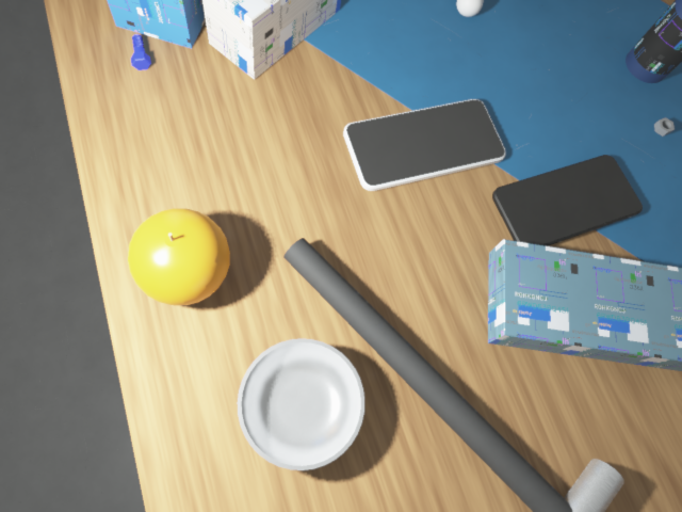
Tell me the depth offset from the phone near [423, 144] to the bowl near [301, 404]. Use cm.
-9.5 cm
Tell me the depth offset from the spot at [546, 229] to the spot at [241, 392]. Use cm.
-10.7 cm
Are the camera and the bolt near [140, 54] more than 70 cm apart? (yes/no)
no
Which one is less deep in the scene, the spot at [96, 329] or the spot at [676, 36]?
the spot at [676, 36]
